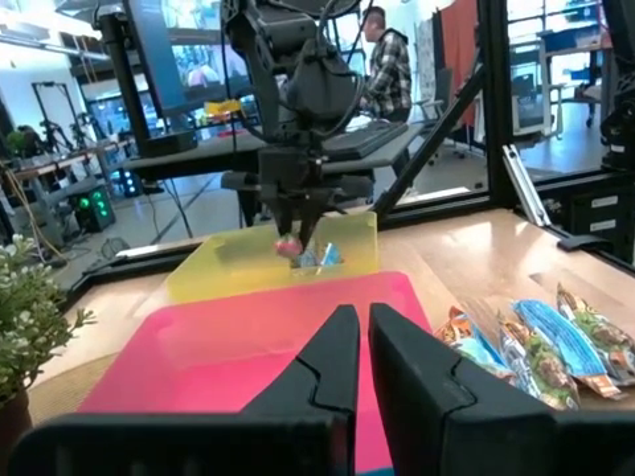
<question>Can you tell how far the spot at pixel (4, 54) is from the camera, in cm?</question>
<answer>Close to 410.6 centimeters.</answer>
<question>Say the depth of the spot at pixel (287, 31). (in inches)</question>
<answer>Maybe 19.3 inches.</answer>
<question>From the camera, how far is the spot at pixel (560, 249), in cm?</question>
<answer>Approximately 55.0 centimeters.</answer>
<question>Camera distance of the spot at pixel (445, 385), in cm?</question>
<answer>It's roughly 6.4 centimeters from the lens.</answer>
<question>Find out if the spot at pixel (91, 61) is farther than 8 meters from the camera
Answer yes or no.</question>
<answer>No</answer>
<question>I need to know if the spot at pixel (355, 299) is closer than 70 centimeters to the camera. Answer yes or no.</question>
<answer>Yes</answer>
